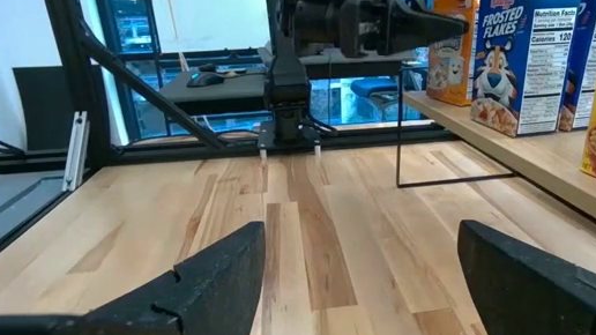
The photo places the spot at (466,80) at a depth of 42.2 cm.
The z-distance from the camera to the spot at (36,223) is 54.4 cm.
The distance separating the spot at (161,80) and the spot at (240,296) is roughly 348.6 cm.
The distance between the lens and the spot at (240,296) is 8.7 cm.
